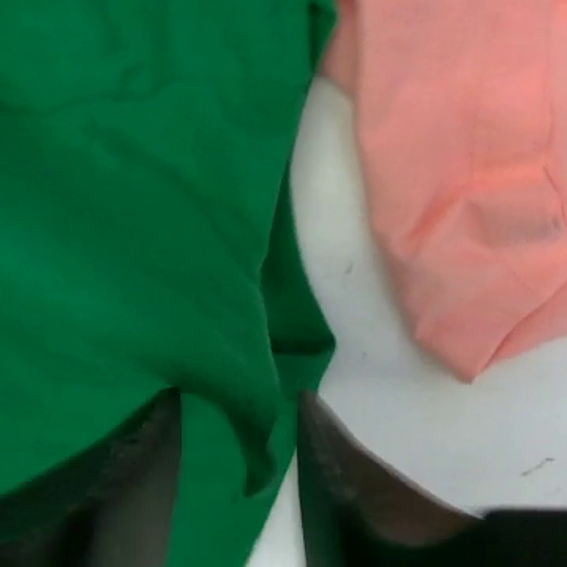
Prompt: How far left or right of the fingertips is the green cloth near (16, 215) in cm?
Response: It's 7.4 cm to the left.

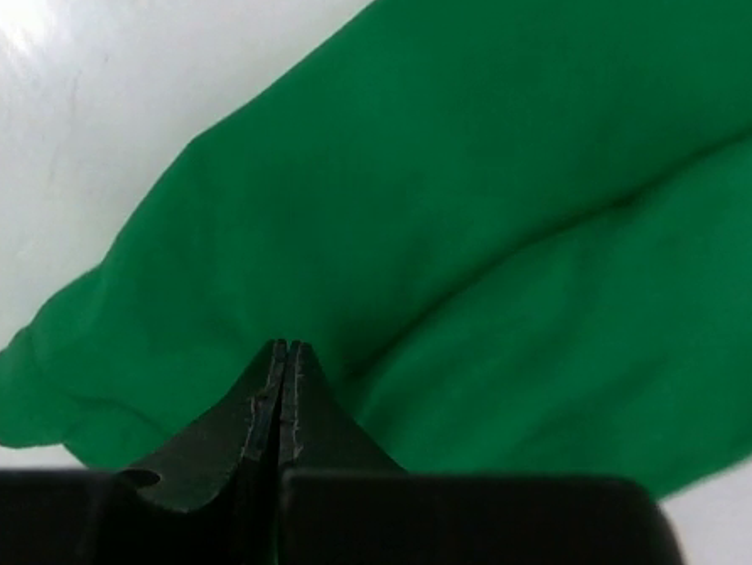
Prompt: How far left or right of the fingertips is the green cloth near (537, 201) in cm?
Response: It's 6.4 cm to the right.

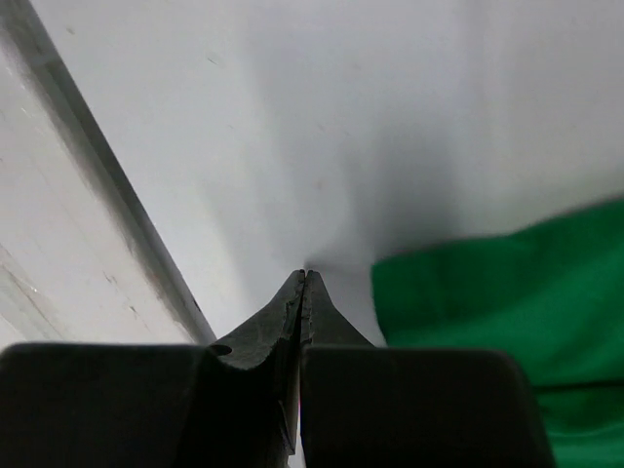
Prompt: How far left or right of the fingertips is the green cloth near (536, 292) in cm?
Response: It's 7.6 cm to the right.

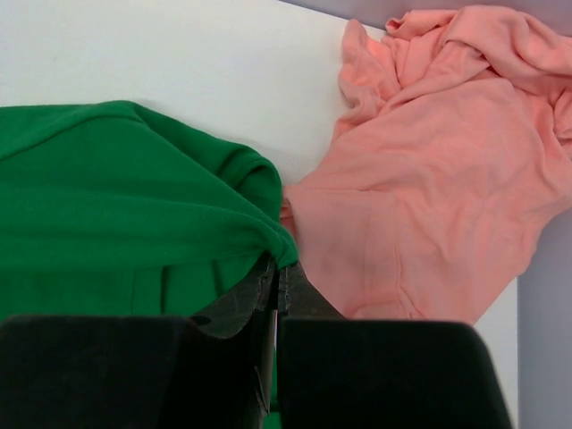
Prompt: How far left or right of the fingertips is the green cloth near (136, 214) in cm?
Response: It's 7.9 cm to the left.

